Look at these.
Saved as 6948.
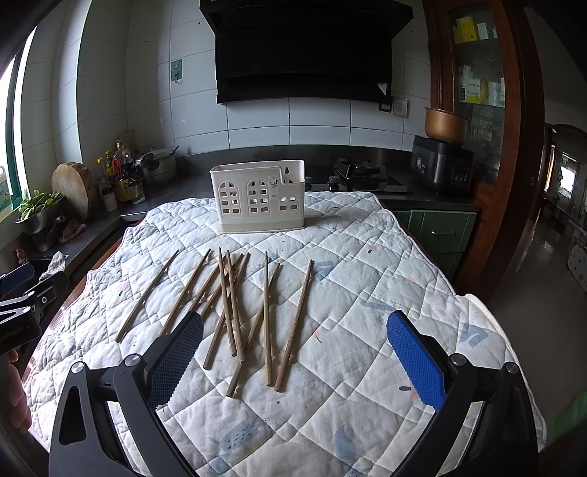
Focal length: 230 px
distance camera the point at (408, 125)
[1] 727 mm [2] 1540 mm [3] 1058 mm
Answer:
[3]
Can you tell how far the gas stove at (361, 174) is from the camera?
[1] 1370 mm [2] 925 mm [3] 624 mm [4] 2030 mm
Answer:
[2]
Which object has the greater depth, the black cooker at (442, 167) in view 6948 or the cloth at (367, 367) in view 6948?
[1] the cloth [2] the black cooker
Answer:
[2]
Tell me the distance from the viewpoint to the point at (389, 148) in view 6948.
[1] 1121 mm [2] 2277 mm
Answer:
[1]
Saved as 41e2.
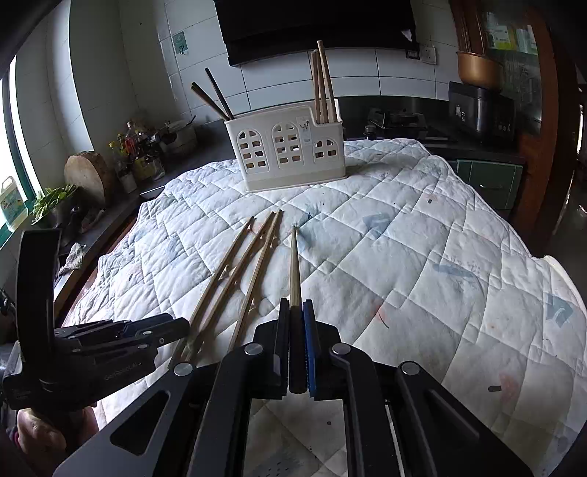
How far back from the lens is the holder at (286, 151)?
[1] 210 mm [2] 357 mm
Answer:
[2]
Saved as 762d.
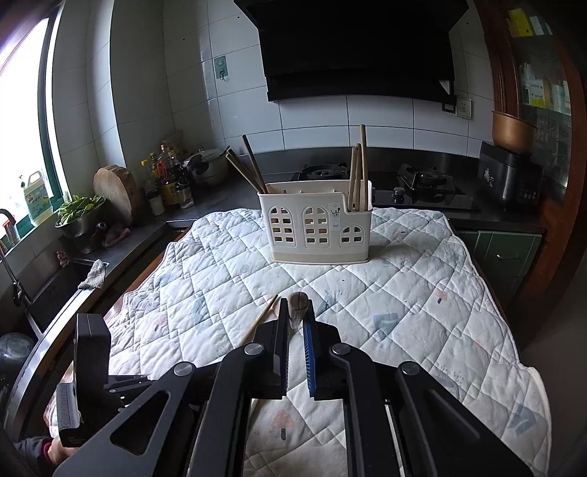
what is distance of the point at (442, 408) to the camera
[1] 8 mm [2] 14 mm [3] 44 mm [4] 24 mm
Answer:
[3]
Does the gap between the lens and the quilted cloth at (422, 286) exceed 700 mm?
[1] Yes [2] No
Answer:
[2]
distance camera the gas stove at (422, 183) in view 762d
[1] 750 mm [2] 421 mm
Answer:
[1]
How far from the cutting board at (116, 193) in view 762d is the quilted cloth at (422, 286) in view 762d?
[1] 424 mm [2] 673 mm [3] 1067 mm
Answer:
[3]
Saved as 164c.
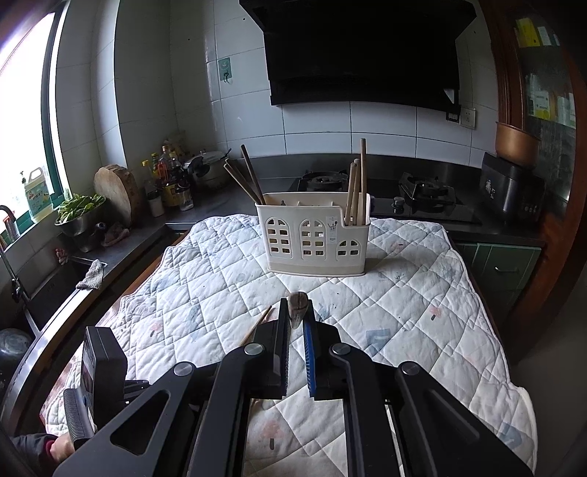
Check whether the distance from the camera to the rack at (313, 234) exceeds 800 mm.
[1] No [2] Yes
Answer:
[1]
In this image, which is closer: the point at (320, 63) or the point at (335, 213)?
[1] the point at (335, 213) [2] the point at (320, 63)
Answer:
[1]
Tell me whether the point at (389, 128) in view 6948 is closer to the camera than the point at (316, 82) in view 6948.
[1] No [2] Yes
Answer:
[1]
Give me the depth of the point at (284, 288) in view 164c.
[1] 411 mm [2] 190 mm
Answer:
[1]
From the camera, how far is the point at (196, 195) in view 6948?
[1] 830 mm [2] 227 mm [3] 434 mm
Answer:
[1]
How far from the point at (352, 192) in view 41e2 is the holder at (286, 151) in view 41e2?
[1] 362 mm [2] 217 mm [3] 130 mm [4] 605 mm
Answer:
[3]
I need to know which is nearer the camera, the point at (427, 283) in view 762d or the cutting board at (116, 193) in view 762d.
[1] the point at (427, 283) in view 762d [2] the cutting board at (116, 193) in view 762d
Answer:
[1]
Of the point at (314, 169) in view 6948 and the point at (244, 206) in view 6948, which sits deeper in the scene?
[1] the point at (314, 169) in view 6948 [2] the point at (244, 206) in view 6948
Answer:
[1]
